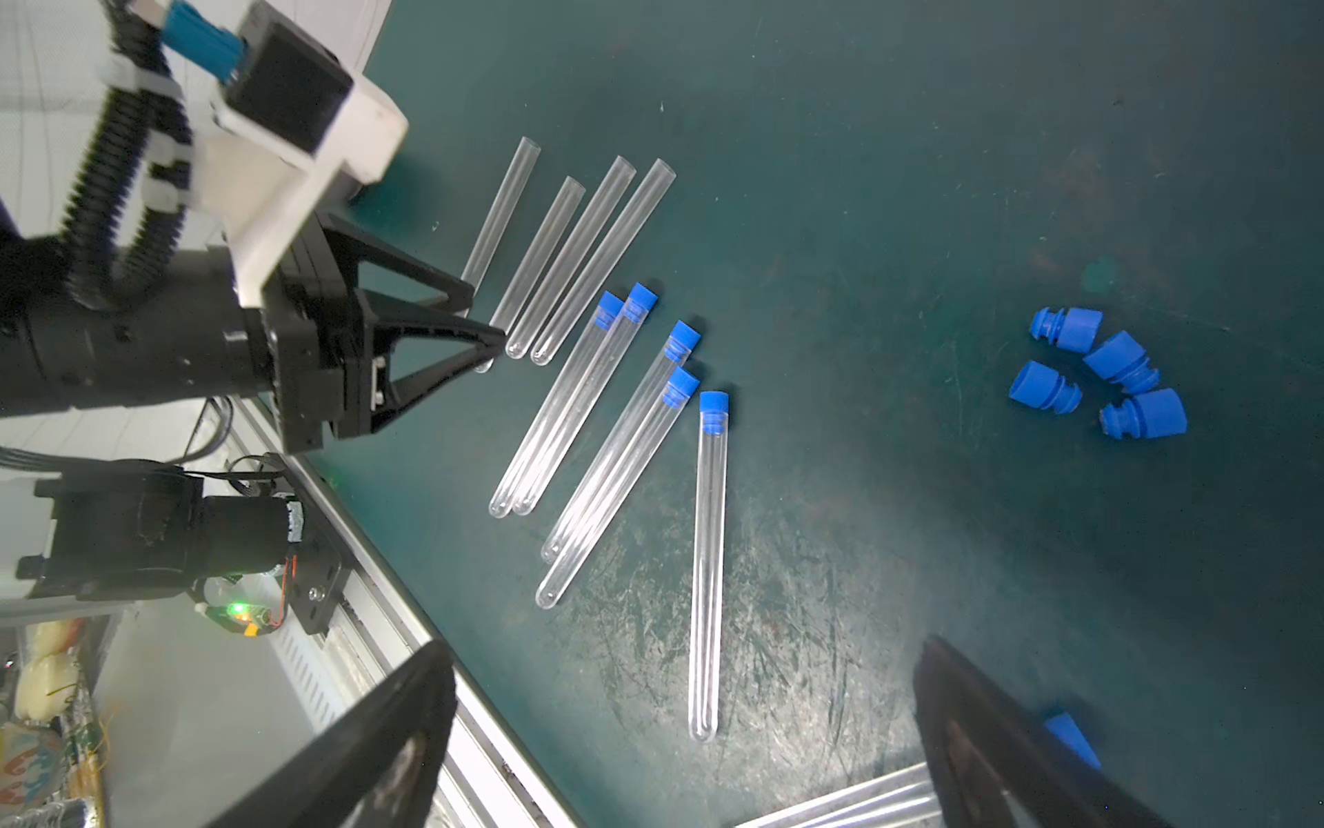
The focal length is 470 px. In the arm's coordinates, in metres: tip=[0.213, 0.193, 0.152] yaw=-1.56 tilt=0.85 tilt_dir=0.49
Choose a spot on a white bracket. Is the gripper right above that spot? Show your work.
White bracket: at (337, 144)
Where the gripper would land: (819, 599)
Offset right in the image ≈ -0.113 m
Offset up in the image ≈ 0.142 m
Image right, in the arm's axes = (cos(yaw), sin(yaw)) = (cos(-1.56), sin(-1.56)) = (0.011, -1.000)
Image up, in the arm's axes = (-sin(yaw), cos(yaw)) = (1.000, 0.011)
Move = offset right × image right + offset up × image up = -0.113 × (0.011, -1.000) + 0.142 × (1.000, 0.011) = (0.141, 0.115) m
Target = tip + move = (0.213, 0.193) + (0.141, 0.115) = (0.354, 0.308) m
Distance to move = √(0.141² + 0.115²) = 0.182 m
Lined up (within 0.02 m)? 0.182 ≥ 0.02, so no
